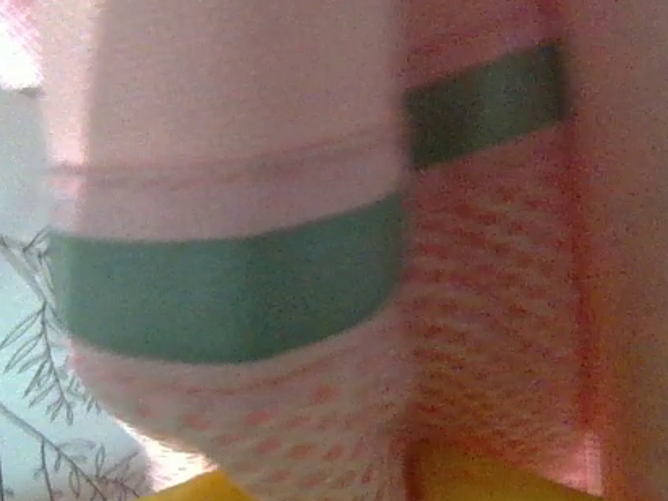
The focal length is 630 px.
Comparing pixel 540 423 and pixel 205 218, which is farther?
pixel 540 423

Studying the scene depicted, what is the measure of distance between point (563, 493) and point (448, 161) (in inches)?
1.60

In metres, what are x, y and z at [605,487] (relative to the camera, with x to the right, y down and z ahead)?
(0.038, 0.033, 0.088)

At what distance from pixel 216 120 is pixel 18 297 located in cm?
9.4

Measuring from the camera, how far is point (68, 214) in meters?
0.057

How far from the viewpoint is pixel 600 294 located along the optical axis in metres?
0.078

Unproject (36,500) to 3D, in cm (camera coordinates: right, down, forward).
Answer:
(-6.8, 5.7, 14.6)

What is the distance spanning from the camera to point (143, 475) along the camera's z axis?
0.550ft

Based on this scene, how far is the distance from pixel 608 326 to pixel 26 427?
121 millimetres

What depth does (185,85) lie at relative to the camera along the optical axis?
0.170 feet

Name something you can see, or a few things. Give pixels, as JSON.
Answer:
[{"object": "green trim band", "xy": [226, 286]}]

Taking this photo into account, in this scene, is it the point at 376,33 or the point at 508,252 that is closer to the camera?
the point at 376,33

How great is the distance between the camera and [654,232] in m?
0.071

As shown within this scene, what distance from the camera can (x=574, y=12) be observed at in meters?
0.066

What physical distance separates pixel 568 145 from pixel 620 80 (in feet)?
0.033

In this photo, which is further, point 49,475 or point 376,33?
point 49,475

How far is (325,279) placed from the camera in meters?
0.059

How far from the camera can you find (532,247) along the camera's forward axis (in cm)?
7.8
